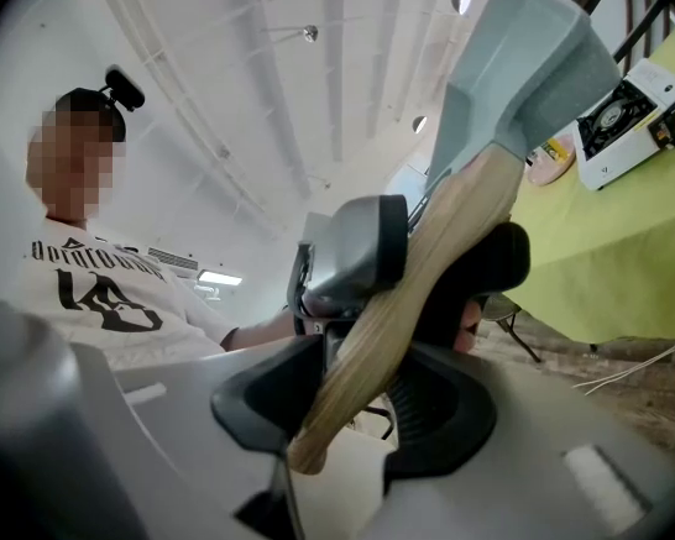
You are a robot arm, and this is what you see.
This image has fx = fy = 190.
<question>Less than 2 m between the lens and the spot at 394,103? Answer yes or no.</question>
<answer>No.</answer>
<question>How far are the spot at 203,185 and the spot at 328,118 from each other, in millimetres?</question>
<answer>Roughly 3054 mm.</answer>
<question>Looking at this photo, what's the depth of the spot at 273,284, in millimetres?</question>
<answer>Roughly 4774 mm.</answer>
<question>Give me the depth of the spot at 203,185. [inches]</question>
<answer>Roughly 87.6 in.</answer>
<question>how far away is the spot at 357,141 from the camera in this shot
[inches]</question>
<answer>Roughly 194.0 in.</answer>
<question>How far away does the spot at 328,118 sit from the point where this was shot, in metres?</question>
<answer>Roughly 3.393 m.</answer>
